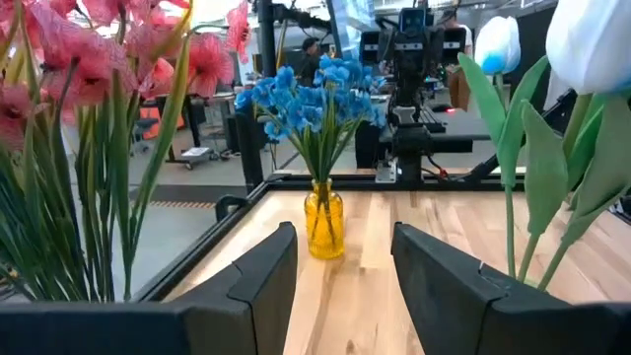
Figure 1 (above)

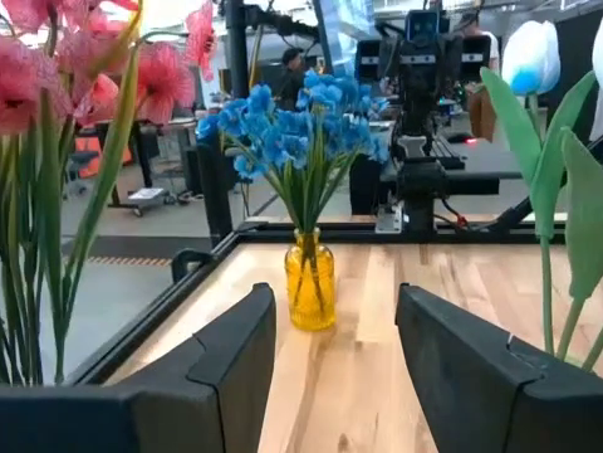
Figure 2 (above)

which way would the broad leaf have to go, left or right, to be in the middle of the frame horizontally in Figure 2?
Left
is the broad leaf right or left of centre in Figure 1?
Right
